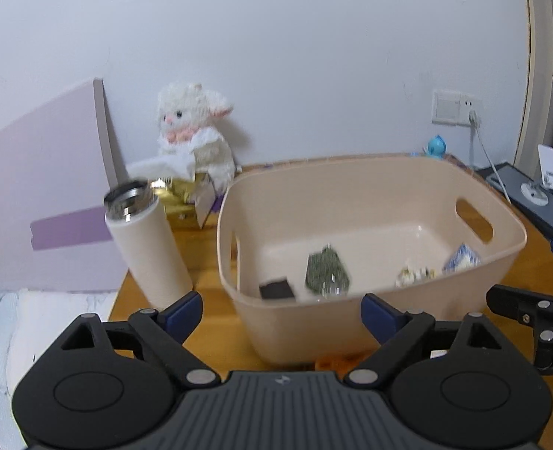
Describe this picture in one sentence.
A robot gripper's two dark fingers reach toward a large white plastic bin on a wooden table, with a few small items in the bin and a white plush toy and a white cylinder behind it.
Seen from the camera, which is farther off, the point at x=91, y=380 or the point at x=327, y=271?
The point at x=327, y=271
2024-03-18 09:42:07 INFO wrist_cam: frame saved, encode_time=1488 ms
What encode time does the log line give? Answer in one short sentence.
The encode time is 1488 ms.
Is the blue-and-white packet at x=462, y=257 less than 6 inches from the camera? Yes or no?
No
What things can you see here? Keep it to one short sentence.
I can see a white bin with small items inside, a white plush toy, a white cylinder with a dark top, a gold-coloured item, a small blue object, a wall socket and black gripper parts.
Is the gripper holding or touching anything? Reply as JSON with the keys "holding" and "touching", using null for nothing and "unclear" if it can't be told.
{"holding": null, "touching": "unclear"}
